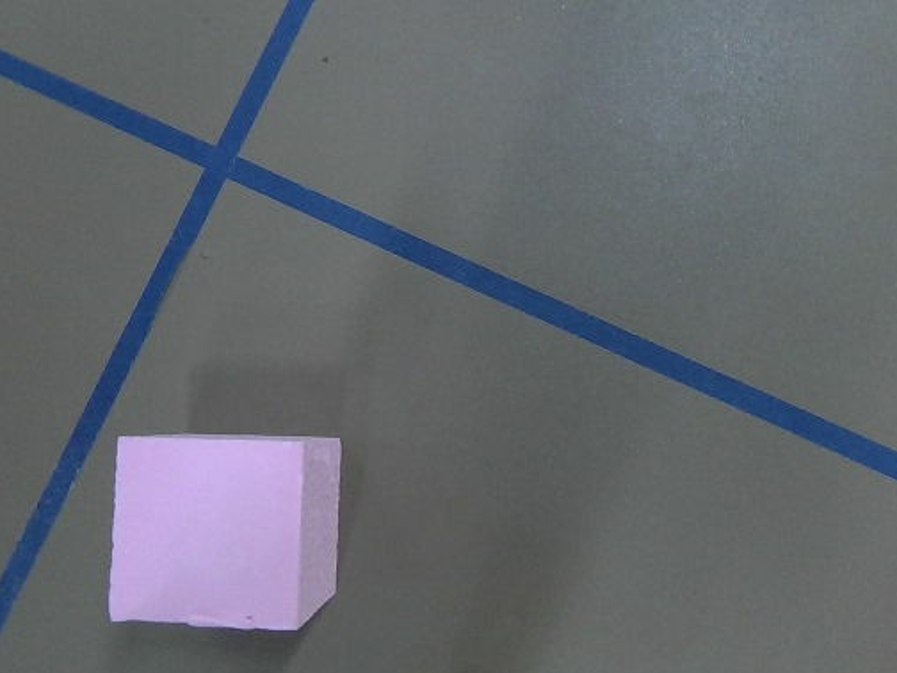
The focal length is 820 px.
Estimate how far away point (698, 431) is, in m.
0.321
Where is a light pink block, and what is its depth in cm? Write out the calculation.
Position in the image: (226, 520)
Opposite edges: (221, 625), (227, 437)
Apparent size = sqrt((227 - 221)^2 + (625 - 437)^2) = 188 px
Real size: about 6.0 cm
Distance from the camera = focal length * real size / apparent size = 820 * 6.0 / 188 = 26.2 cm
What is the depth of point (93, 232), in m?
0.340
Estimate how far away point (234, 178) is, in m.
0.339
